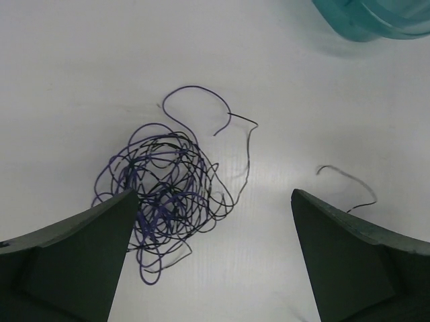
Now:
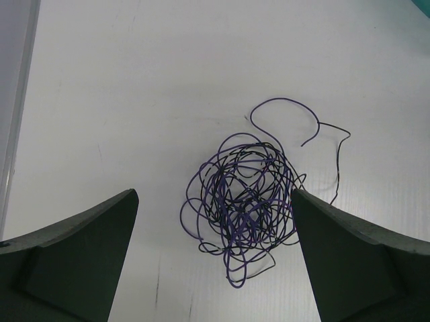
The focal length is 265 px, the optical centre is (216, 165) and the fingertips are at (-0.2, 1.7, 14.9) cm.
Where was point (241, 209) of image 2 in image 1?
[156, 202]
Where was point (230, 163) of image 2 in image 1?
[142, 156]
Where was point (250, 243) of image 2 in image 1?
[165, 235]
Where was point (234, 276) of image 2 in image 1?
[148, 272]
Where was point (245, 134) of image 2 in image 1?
[157, 124]
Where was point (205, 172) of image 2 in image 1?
[115, 166]
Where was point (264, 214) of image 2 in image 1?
[179, 206]
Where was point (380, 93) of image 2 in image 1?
[284, 85]
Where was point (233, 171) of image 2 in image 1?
[144, 165]
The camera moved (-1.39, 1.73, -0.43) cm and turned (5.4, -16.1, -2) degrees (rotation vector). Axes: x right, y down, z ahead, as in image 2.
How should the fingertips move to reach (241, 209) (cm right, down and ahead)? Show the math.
Same point in image 1: (156, 202)
Lens distortion: small
With the camera's turn undone = (156, 202) rotated by (-5.4, 16.1, 2) degrees = (229, 226)
Shift in y = 226 - 209 = 17 px
Pixels from centre = 226 - 165 = 61 px
Depth = (focal length * move down - pixels from centre * move ahead) / shift = (265 * 1.73 - 61 * (-0.43)) / 17 = (458.45 - (-26.23)) / 17 = 484.68 / 17 = 28.5 cm
Right of the camera = (x - centre x) * depth / focal length = (241 - 216) * 28.5 / 265 = 2.7 cm
Down from the camera = (y - centre y) * depth / focal length = (209 - 165) * 28.5 / 265 = 4.7 cm
Offset = (right, down, depth) - fingertips = (2.7, 4.7, 28.5) - (-0.2, 1.7, 14.9) = (2.9, 3.0, 13.6) cm
Would closing now pinch that exact spot? no
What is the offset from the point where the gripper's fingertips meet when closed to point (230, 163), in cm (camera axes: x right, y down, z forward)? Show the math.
Same point in image 1: (142, 156)
Lens distortion: small
With the camera's turn undone = (142, 156) rotated by (-5.4, 16.1, 2) degrees = (218, 180)
Shift in y = 180 - 163 = 17 px
Pixels from centre = 180 - 165 = 15 px
Depth = (focal length * move down - pixels from centre * move ahead) / shift = (265 * 1.73 - 15 * (-0.43)) / 17 = (458.45 - (-6.45)) / 17 = 464.9 / 17 = 27.3 cm
Right of the camera = (x - centre x) * depth / focal length = (230 - 216) * 27.3 / 265 = 1.4 cm
Down from the camera = (y - centre y) * depth / focal length = (163 - 165) * 27.3 / 265 = -0.2 cm
Offset = (right, down, depth) - fingertips = (1.4, -0.2, 27.3) - (-0.2, 1.7, 14.9) = (1.6, -1.9, 12.4) cm
Would closing now pinch that exact spot? no
